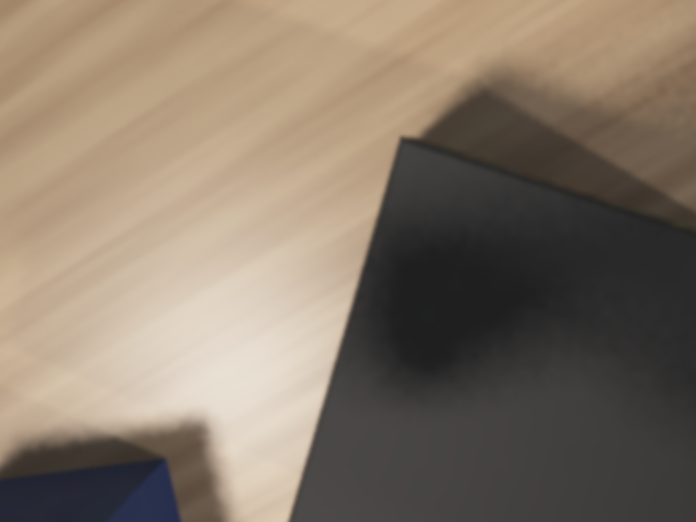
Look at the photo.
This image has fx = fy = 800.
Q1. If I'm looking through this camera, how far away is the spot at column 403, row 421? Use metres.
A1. Around 0.140 metres.

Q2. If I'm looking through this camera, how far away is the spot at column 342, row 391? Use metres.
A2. Around 0.141 metres.

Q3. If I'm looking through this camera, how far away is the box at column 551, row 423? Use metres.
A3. Around 0.137 metres.

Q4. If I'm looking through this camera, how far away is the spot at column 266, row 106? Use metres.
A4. Around 0.187 metres.

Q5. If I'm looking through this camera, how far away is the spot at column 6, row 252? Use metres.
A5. Around 0.201 metres.

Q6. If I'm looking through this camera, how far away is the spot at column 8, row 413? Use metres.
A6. Around 0.208 metres.

